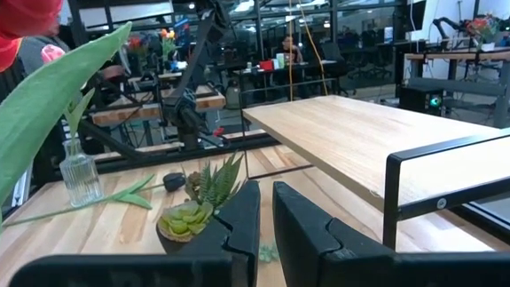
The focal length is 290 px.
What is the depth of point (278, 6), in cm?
393.7
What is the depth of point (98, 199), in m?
0.586
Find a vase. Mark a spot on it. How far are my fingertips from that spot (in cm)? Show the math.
Where the fingertips would meet: at (272, 197), depth: about 10.9 cm
Vase: at (81, 179), depth: about 56.4 cm
Ahead = object depth - fingertip depth = 56.4 - 10.9 = 45.5 cm
Right of the fingertips: about -33.1 cm
Down from the fingertips: about 4.3 cm
Total distance = sqrt(ahead^2 + right^2 + down^2) = sqrt(45.5^2 + (-33.1)^2 + 4.3^2) = 56.4 cm
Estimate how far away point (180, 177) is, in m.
0.592
